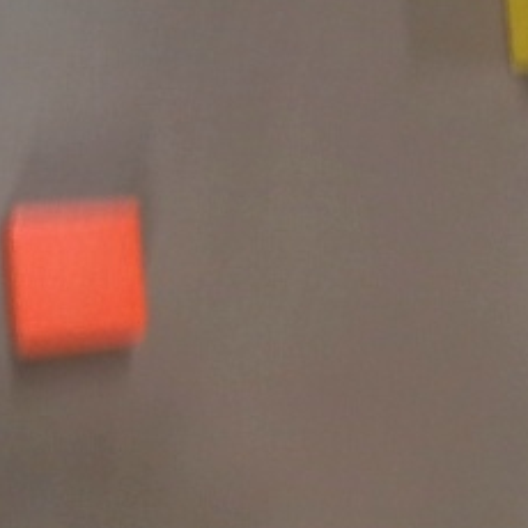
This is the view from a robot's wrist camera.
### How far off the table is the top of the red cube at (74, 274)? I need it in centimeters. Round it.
5

